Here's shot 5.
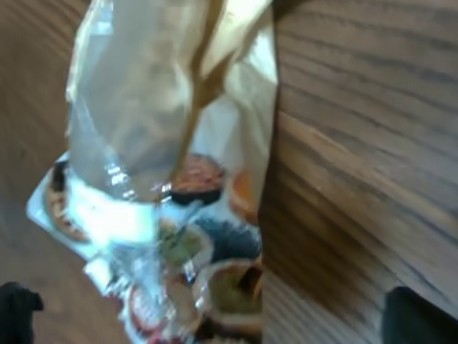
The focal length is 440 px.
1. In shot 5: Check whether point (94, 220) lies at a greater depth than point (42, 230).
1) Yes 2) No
2) No
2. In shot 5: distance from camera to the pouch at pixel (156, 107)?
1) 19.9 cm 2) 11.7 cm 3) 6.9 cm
2) 11.7 cm
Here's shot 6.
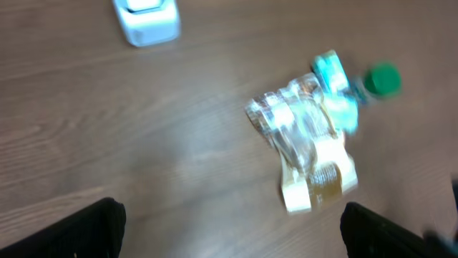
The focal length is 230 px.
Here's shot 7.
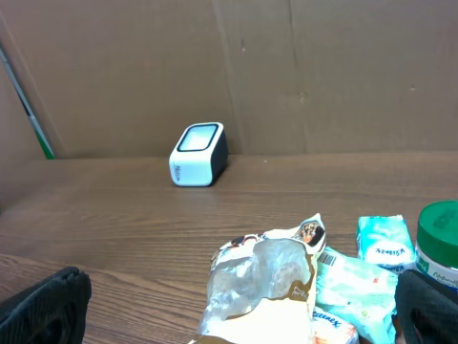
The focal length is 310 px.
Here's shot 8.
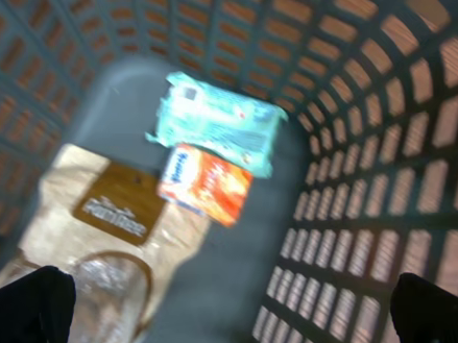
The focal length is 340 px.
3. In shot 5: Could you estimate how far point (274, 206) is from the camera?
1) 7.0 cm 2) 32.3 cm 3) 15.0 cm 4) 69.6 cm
3) 15.0 cm
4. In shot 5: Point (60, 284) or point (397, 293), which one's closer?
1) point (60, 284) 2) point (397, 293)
2) point (397, 293)
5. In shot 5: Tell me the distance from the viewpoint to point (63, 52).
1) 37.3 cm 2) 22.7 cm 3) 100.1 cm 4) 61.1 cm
2) 22.7 cm
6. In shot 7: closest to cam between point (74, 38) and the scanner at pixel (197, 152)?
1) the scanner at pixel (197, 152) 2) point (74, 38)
1) the scanner at pixel (197, 152)
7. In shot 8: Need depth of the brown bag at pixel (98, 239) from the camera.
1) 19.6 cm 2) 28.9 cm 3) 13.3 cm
2) 28.9 cm
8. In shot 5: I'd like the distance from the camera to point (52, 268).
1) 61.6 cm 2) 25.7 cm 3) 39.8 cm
2) 25.7 cm
